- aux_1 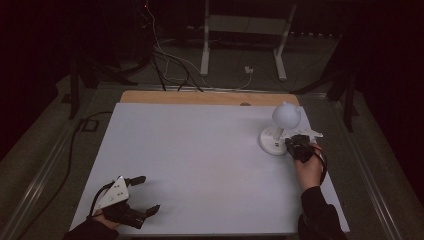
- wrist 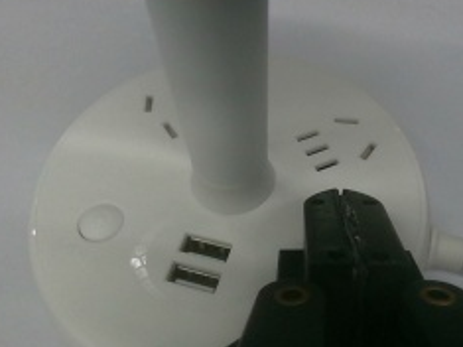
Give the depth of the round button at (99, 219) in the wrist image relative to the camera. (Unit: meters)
Somewhere near 0.119 m.

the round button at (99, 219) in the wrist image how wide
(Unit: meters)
0.011 m wide.

